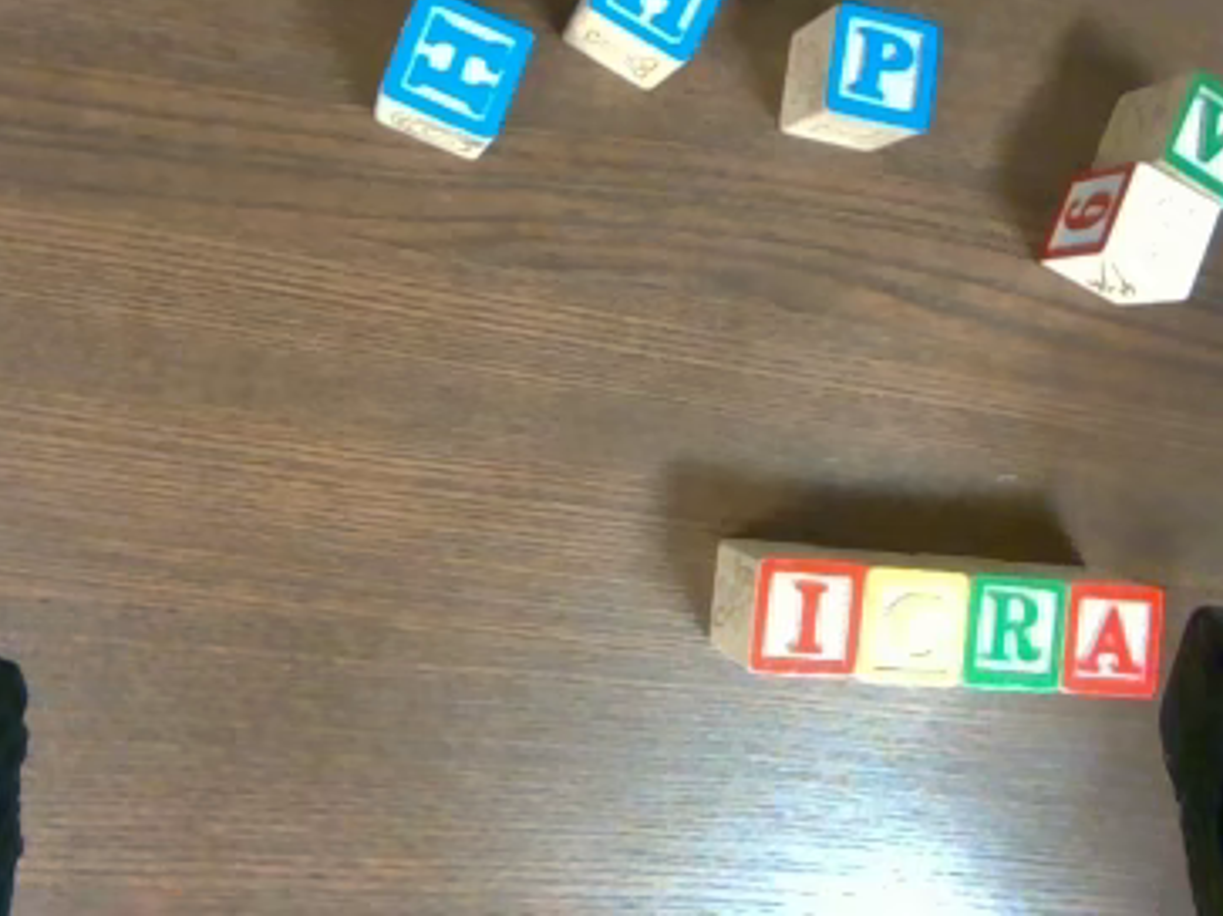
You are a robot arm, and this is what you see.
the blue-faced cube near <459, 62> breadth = 3 cm
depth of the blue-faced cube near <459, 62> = 27 cm
